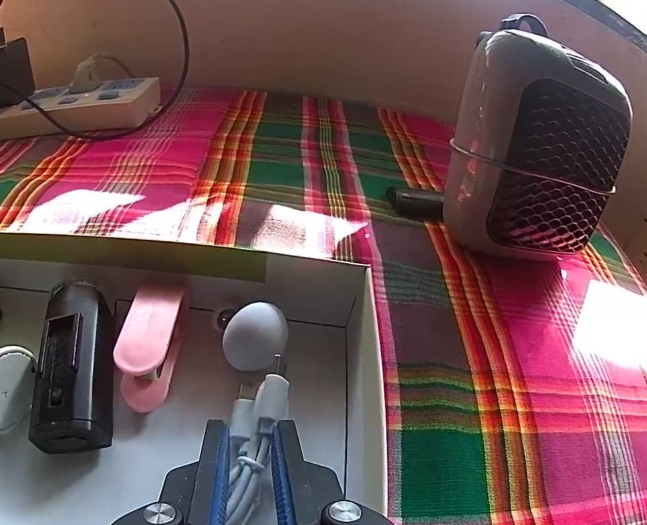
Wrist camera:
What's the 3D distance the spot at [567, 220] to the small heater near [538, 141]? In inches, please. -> I'd say 2 inches.
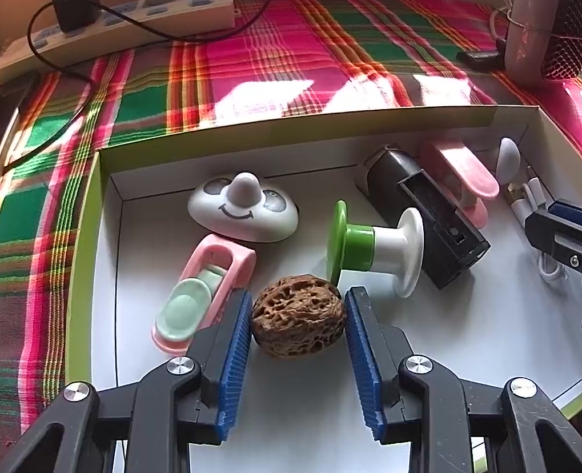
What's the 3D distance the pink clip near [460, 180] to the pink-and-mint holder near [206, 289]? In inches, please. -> I'd say 5 inches.
